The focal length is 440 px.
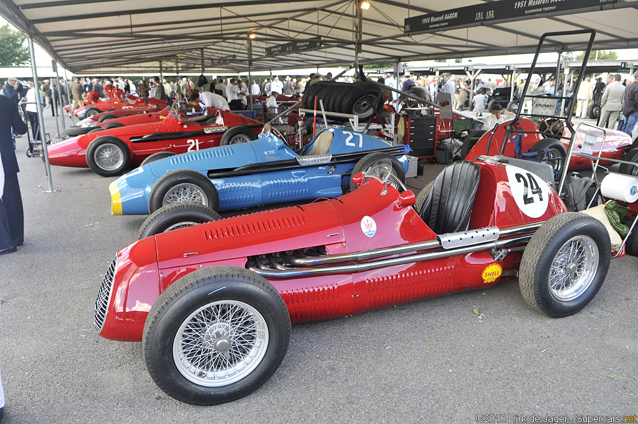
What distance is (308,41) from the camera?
39.7ft

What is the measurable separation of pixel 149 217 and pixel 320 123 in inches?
224

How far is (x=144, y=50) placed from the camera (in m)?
17.9

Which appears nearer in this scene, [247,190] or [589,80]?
[247,190]

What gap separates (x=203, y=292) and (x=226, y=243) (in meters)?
0.65

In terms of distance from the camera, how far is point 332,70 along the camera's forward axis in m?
36.6

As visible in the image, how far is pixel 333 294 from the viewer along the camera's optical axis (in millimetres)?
3061

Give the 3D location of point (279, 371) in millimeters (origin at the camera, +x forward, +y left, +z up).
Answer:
(2850, 258, -1041)

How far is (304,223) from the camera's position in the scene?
10.4 feet

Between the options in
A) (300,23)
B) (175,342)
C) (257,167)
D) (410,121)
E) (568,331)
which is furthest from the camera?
(300,23)

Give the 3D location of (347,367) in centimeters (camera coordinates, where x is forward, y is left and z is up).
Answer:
(288, -19, -103)

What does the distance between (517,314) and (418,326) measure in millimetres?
850

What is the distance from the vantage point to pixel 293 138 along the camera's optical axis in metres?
9.47

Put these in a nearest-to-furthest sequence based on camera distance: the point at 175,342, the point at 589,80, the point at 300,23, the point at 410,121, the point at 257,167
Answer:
the point at 175,342
the point at 257,167
the point at 410,121
the point at 300,23
the point at 589,80

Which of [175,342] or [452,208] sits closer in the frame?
[175,342]

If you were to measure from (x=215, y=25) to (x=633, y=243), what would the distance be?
36.8 feet

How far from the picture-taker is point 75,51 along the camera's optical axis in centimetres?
1562

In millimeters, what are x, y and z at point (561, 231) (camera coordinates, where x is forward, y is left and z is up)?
(3236, -1799, -143)

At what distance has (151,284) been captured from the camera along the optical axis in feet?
8.98

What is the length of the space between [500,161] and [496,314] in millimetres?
1713

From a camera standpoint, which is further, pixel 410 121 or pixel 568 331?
pixel 410 121

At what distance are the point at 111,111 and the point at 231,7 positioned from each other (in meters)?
5.89

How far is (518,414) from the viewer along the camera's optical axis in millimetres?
2469
